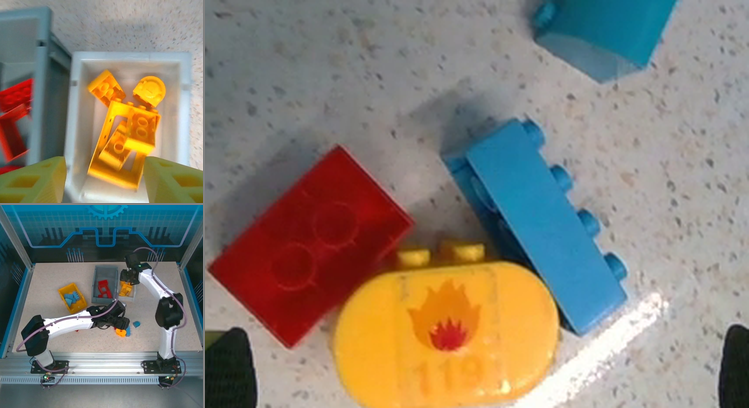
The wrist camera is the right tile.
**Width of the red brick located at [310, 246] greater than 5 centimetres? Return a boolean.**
False

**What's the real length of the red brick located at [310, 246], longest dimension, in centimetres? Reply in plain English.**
My estimate is 4.7 centimetres.

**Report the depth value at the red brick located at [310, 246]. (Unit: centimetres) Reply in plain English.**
18.7 centimetres.

